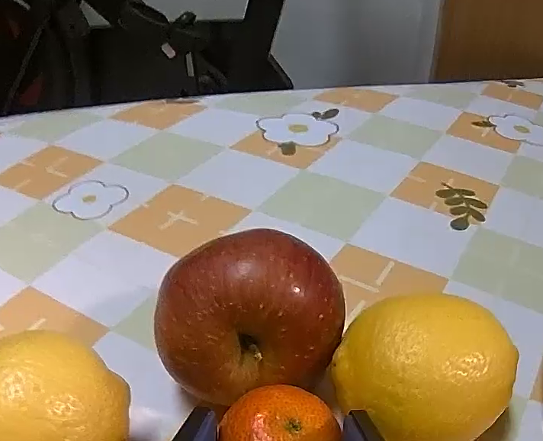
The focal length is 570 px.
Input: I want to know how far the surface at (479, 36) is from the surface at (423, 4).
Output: 23.1 inches
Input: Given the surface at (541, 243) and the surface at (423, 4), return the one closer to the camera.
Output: the surface at (541, 243)
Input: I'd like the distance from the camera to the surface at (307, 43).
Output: 46.1 inches
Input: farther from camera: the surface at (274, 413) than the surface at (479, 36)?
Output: no
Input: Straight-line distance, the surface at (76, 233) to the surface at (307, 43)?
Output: 39.0 inches
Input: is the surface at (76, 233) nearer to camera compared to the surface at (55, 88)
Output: yes
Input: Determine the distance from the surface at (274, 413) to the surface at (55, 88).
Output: 40.5 inches
